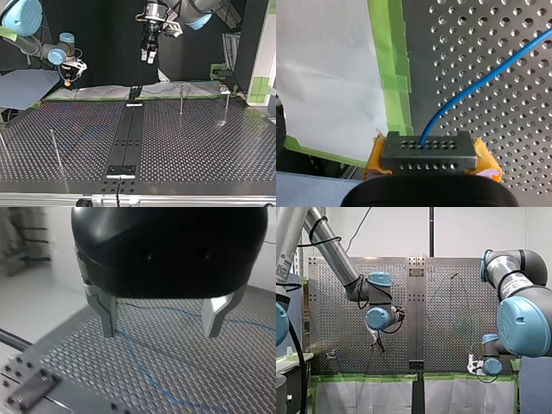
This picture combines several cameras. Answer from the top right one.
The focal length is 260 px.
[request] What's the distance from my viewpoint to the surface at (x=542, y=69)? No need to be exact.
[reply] 26 centimeters
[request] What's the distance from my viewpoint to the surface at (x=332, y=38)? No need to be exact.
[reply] 34 centimeters
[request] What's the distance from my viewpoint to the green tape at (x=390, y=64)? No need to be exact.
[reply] 33 centimeters
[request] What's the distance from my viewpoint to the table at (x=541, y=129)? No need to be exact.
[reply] 30 centimeters
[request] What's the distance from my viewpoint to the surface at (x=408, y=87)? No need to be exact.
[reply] 34 centimeters
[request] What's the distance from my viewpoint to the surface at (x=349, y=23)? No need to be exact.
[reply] 32 centimeters
